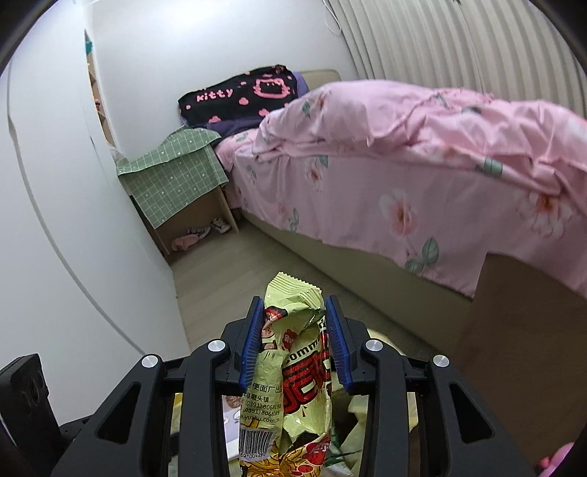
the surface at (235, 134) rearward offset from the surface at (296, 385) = 4.3 ft
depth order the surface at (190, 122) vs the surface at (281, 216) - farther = The surface at (190, 122)
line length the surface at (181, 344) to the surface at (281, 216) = 2.3 ft
